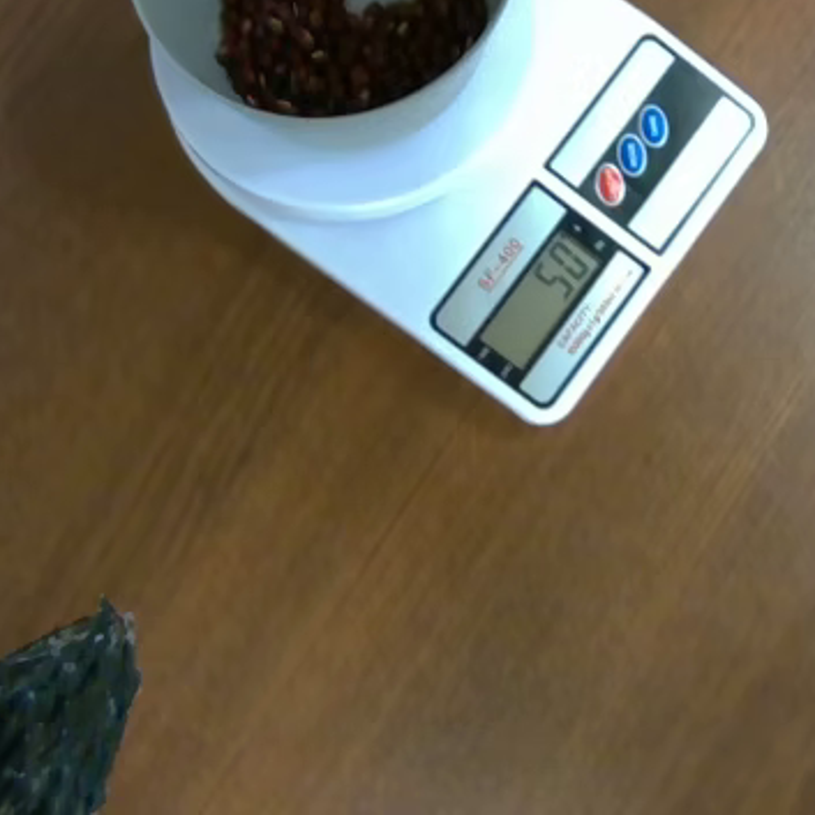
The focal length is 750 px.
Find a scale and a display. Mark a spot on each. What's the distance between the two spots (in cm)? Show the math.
Scale: at (502, 213), depth ≈ 28.0 cm
Display: at (564, 271), depth ≈ 28.2 cm
Offset across the image ≈ 3.2 cm
Depth offset = 28.2 - 28.0 = 0.2 cm
Total distance = √(offset across the image² + depth offset²) = √(3.2² + 0.2²) = 3.2 cm
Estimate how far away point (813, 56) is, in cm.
31.0
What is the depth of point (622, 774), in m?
0.280
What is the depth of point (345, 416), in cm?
29.5
